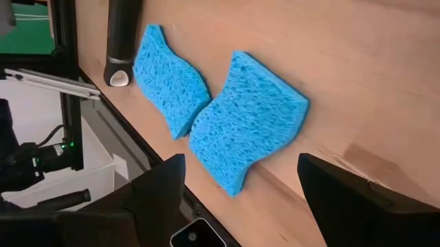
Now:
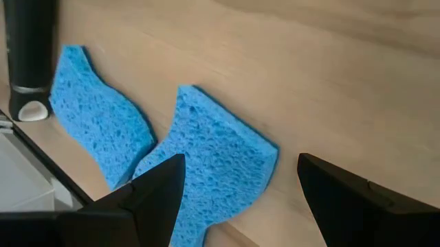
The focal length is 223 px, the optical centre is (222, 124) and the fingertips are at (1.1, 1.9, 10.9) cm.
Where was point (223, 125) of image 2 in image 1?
[265, 79]
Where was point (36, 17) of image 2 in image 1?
[129, 5]
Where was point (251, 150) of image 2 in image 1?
[286, 98]
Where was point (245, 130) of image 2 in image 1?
[283, 84]
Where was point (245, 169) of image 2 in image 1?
[280, 113]
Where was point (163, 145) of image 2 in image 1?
[218, 98]
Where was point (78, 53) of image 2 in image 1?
[157, 31]
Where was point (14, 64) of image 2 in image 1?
[111, 41]
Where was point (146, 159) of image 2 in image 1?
[204, 111]
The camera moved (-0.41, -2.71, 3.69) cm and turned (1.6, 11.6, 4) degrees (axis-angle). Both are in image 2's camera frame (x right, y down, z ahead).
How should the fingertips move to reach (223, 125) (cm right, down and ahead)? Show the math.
In image 1: (265, 79)
Lens distortion: small
With the camera's turn undone = (265, 79) rotated by (-1.6, -11.6, -4) degrees = (216, 85)
Disparity in y = 85 − 125 = -40 px
Pixels from centre = 85 − 124 = -39 px
Depth = (focal length × move down − pixels from centre × move ahead) / disparity = (223 × (-2.71) − (-39) × 3.69) / (-40) = (-604.33 − (-143.91)) / (-40) = -460.42 / (-40) = 11.5 cm
Right of the camera = (x − centre x) × depth / focal length = (223 − 222) × 11.5 / 223 = 0.1 cm
Down from the camera = (y − centre y) × depth / focal length = (125 − 124) × 11.5 / 223 = 0.1 cm
Offset = (right, down, depth) − fingertips = (0.1, 0.1, 11.5) − (1.1, 1.9, 10.9) = (-1.0, -1.8, 0.6) cm
Is that point where the fingertips would close? maybe
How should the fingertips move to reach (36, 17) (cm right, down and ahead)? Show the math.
In image 1: (129, 5)
Lens distortion: small
With the camera's turn undone = (129, 5) rotated by (-1.6, -11.6, -4) degrees = (63, 8)
Disparity in x = 63 − 36 = 27 px
Pixels from centre = 63 − 222 = -159 px
Depth = (focal length × move right − pixels from centre × move ahead) / disparity = (223 × (-0.41) − (-159) × 3.69) / 27 = (-91.43 − (-586.71)) / 27 = 495.28 / 27 = 18.3 cm
Right of the camera ≈ -15.5 cm
Down from the camera ≈ -8.9 cm
Offset = (right, down, depth) − fingertips = (-15.5, -8.9, 18.3) − (1.1, 1.9, 10.9) = (-16.6, -10.8, 7.4) cm
Is that point where the fingertips would close? no
